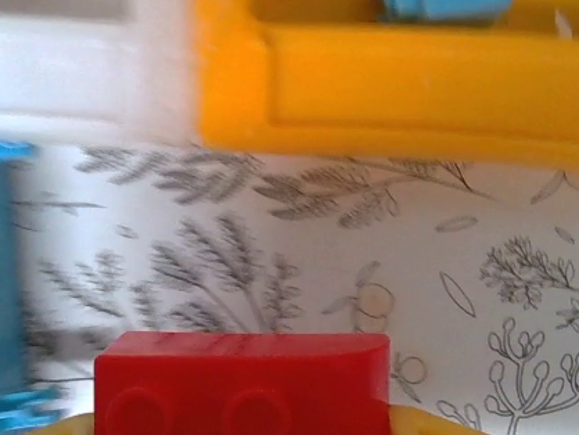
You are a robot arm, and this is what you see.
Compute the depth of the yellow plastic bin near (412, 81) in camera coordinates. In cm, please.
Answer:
11.3 cm from the camera.
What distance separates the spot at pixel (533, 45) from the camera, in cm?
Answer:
About 11.1 cm.
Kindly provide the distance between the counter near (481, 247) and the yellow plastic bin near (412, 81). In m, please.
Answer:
About 0.057 m, straight-line.
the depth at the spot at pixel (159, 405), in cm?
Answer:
The camera is 7.1 cm from the spot at pixel (159, 405).
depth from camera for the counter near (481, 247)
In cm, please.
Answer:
Estimated at 14.9 cm.
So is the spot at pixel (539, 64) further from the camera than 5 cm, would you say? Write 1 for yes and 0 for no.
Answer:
1
